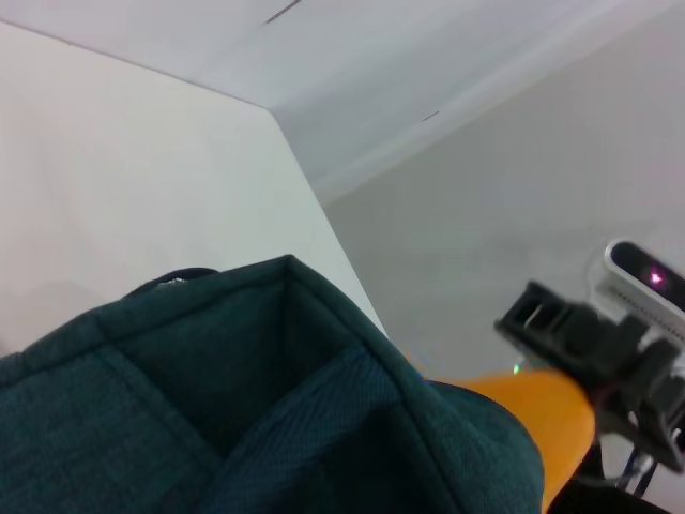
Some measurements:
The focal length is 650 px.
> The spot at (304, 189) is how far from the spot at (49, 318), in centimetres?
52.4
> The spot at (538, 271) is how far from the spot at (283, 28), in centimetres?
110.2
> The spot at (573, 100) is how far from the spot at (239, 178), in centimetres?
98.6
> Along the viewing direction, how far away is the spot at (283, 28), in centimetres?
65.2
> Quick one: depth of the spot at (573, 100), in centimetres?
141.0
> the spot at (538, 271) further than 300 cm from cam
No.
